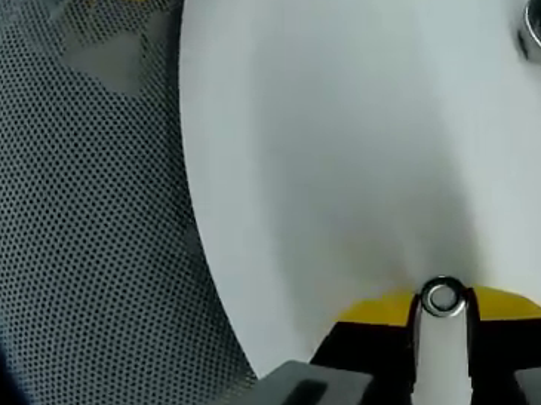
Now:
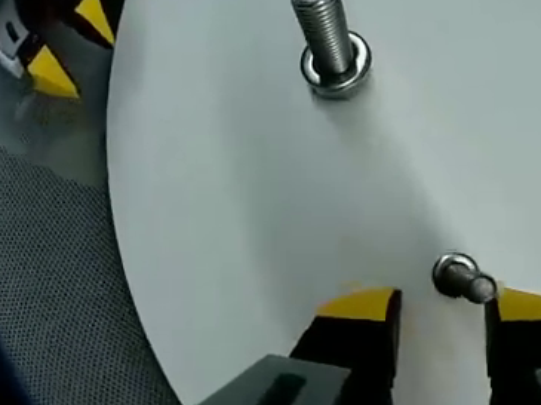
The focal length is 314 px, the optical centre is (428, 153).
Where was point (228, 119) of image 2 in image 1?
[400, 56]
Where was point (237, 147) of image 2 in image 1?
[415, 96]
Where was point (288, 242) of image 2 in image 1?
[476, 224]
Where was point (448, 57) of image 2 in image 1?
out of view
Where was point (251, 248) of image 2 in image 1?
[424, 227]
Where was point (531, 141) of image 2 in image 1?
out of view
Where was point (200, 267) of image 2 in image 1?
[338, 243]
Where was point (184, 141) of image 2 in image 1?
[323, 72]
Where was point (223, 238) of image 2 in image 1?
[382, 209]
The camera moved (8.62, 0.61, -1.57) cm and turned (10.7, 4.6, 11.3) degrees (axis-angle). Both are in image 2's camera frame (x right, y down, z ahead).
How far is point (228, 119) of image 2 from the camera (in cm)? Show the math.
In image 1: (400, 56)
Lens distortion: too large to triangulate
Depth ~ 15.4 cm
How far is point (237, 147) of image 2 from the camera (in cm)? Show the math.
In image 1: (415, 96)
Lens distortion: too large to triangulate
Depth ~ 15.0 cm
